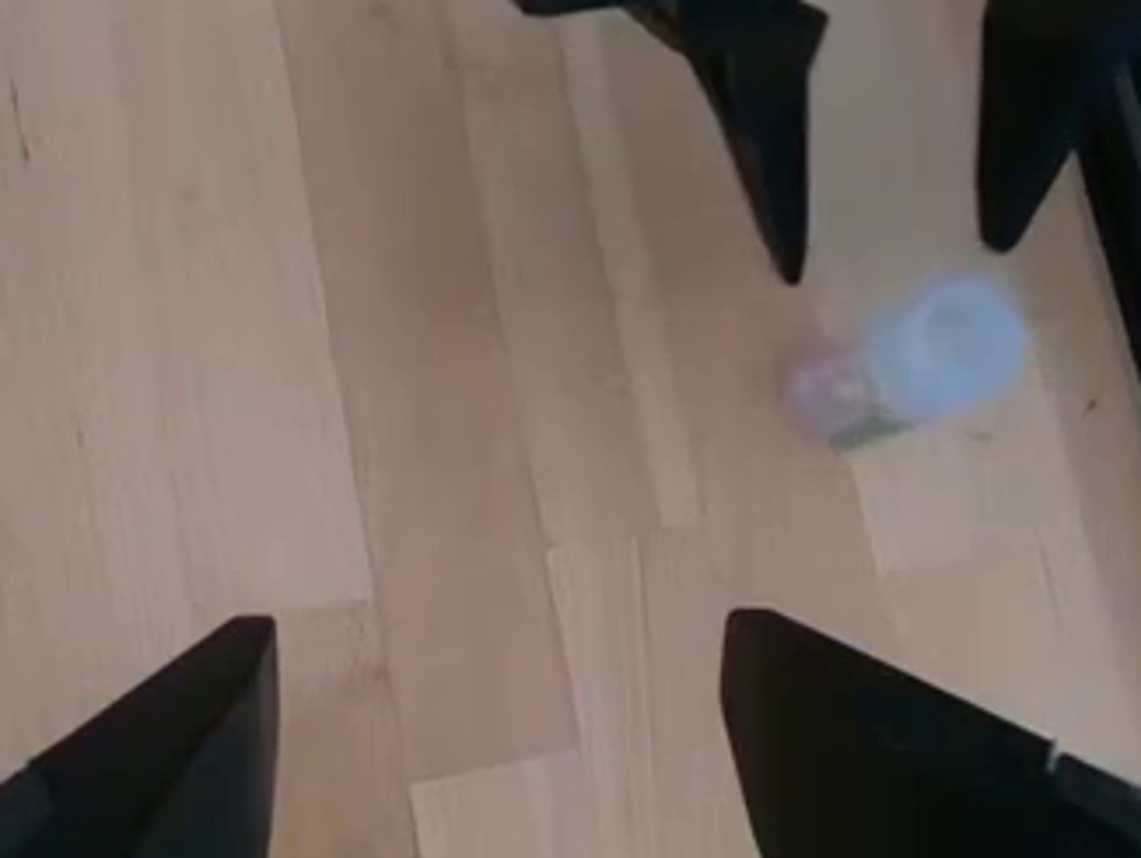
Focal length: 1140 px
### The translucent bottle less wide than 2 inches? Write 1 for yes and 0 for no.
1

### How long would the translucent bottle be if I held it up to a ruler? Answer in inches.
approximately 2.5 inches

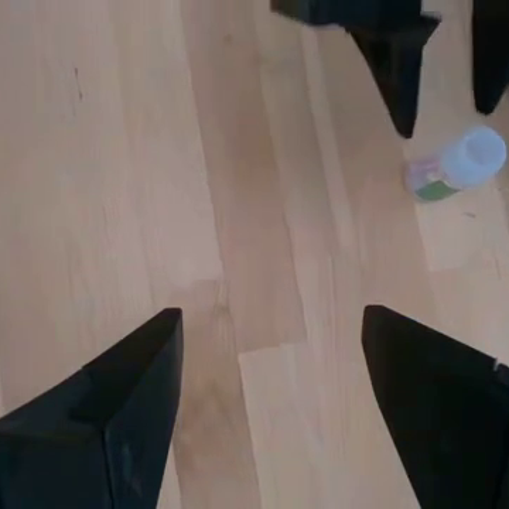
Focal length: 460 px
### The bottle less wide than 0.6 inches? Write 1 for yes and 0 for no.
0

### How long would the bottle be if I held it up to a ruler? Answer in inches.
approximately 2.5 inches

